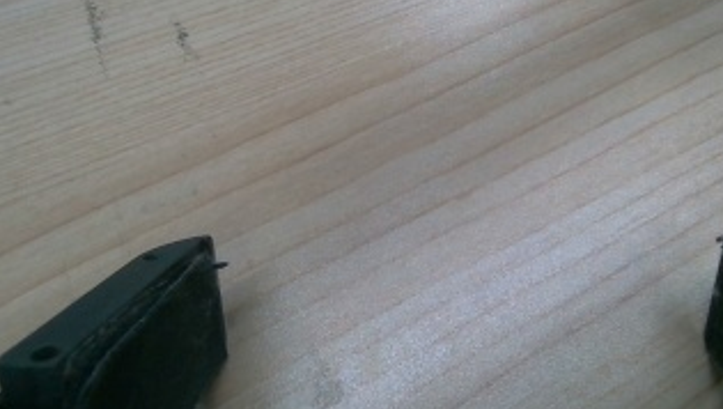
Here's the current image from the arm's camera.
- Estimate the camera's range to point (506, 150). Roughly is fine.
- 4 in
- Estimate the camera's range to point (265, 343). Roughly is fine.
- 4 in
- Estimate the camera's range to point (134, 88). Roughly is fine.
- 5 in
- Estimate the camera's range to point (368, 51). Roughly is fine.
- 5 in
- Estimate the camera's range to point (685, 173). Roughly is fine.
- 4 in
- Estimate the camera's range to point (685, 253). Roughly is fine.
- 4 in
